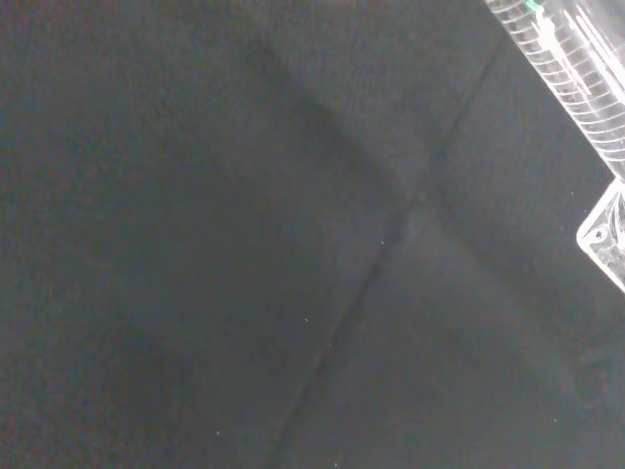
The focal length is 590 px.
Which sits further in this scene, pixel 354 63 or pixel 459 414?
pixel 459 414

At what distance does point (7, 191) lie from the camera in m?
0.224

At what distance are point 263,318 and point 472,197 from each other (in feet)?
0.516

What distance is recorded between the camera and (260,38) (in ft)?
0.926

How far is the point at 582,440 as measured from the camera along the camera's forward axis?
426 mm

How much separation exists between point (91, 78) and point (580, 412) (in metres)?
0.382

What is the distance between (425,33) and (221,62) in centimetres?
13.1

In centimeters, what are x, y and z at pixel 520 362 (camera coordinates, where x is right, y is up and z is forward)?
(13.2, -8.3, 38.9)

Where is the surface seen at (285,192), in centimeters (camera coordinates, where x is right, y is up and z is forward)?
(-1.4, 2.1, 29.1)

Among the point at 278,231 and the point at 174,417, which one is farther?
the point at 278,231

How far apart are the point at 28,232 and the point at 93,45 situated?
0.078 m

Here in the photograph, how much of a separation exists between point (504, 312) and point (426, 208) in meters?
0.094

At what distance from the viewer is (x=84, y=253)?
0.785ft

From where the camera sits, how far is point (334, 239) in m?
0.307

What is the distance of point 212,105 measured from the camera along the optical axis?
26.9cm

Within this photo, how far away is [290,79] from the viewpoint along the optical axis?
292 mm

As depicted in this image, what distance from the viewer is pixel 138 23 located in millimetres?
251

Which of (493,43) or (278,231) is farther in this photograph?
(493,43)

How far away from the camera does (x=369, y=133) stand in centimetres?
31.9

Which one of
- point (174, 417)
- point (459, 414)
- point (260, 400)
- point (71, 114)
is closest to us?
point (71, 114)

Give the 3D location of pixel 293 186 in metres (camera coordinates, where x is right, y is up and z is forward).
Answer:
(-0.011, 0.024, 0.293)

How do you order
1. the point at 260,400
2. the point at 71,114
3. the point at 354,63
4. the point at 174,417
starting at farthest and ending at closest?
1. the point at 354,63
2. the point at 260,400
3. the point at 174,417
4. the point at 71,114
